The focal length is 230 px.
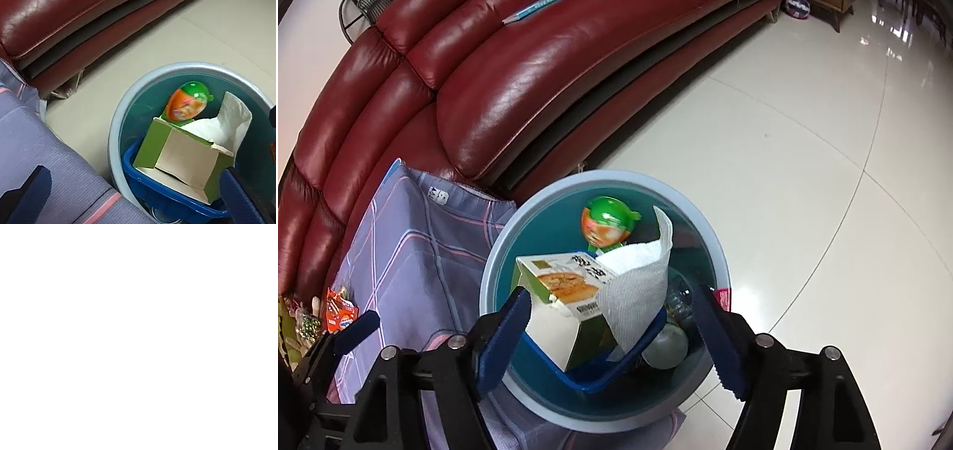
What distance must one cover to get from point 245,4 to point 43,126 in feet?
4.596

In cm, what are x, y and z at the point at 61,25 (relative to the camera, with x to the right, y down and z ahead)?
(-16.4, -18.5, 44.1)

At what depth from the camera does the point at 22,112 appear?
0.610 feet

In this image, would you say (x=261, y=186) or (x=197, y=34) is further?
(x=197, y=34)

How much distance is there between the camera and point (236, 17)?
3.548 feet

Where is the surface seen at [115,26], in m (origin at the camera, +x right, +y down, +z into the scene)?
(-0.066, -0.257, 0.644)

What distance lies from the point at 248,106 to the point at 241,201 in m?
0.249

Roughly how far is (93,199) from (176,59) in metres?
0.790

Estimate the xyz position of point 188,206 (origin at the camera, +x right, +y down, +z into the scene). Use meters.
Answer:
(0.053, 0.099, 0.219)

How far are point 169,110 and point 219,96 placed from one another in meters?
0.079

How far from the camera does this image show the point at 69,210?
0.150m

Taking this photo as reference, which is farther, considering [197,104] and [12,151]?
[197,104]

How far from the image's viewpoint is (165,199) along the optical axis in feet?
0.770

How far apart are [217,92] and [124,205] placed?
227 millimetres

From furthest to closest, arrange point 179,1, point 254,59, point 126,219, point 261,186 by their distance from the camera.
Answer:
1. point 254,59
2. point 179,1
3. point 261,186
4. point 126,219

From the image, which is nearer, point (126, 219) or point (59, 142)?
point (126, 219)

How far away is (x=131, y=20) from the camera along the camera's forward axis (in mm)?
684

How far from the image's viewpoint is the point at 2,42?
36.4cm

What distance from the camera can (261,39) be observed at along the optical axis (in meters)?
1.013

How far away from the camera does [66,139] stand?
2.232 ft

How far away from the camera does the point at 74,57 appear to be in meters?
0.592

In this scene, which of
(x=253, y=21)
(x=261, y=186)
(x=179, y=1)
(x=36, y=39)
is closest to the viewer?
(x=261, y=186)

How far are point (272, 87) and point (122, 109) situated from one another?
86.2 cm
